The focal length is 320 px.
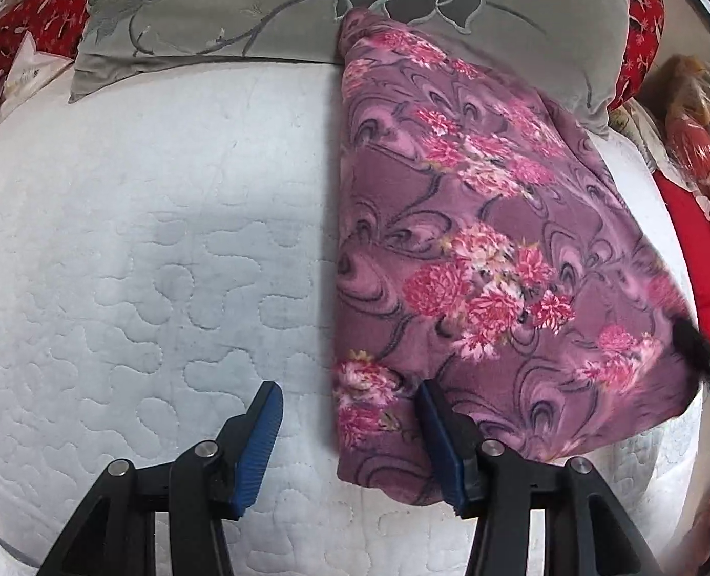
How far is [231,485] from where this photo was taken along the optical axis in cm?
6.1

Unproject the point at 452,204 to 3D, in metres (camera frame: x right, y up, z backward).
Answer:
(0.041, 0.035, -0.125)

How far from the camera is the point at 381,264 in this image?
4.65 inches

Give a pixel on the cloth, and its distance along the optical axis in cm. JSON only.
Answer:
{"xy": [477, 258], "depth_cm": 11.7}

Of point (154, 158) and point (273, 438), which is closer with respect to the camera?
point (273, 438)

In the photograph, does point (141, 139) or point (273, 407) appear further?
point (141, 139)

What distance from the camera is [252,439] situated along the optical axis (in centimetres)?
8.0

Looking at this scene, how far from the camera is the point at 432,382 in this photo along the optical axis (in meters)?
0.10

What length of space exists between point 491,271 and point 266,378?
0.10 meters

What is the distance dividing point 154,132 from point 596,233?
11.24 inches

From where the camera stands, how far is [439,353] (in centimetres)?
10.8

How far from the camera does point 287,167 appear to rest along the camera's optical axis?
168 millimetres

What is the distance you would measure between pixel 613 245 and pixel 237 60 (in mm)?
317

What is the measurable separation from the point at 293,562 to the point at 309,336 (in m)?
0.10

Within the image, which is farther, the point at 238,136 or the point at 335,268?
the point at 238,136

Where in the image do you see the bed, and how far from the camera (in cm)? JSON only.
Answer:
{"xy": [159, 258], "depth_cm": 13.5}

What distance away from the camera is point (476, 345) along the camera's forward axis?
108mm

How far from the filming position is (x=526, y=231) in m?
0.12

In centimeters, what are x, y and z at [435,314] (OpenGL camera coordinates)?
(2.9, -1.0, -11.1)
